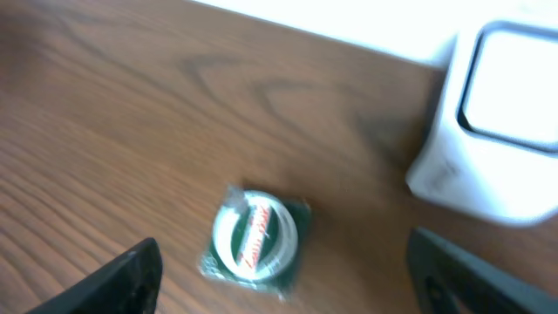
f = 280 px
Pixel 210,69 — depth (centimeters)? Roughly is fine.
30 cm
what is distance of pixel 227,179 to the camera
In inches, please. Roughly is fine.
10 in
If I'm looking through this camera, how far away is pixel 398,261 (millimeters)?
206 mm
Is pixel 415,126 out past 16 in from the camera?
no
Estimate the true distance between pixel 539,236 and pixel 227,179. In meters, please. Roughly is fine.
0.24 m
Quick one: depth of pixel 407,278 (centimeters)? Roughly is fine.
9 cm
